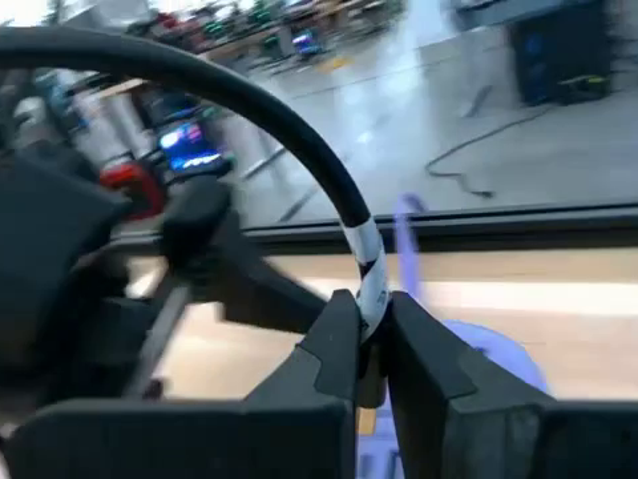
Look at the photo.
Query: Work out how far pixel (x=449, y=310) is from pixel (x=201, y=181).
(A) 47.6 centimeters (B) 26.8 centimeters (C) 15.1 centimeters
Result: C
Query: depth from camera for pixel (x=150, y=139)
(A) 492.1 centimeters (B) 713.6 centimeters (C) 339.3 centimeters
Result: C
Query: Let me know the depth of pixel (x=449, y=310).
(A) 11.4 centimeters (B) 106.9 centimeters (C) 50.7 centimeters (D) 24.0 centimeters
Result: D
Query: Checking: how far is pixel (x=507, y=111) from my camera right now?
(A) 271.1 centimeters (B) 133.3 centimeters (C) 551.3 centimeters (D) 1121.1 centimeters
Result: A
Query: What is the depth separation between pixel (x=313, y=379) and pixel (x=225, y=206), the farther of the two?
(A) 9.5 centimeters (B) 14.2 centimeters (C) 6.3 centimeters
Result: B
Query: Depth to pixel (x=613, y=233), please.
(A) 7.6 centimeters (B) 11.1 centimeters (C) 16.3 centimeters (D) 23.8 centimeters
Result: D
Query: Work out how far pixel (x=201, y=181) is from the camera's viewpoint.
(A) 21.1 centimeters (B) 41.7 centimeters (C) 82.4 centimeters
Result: A
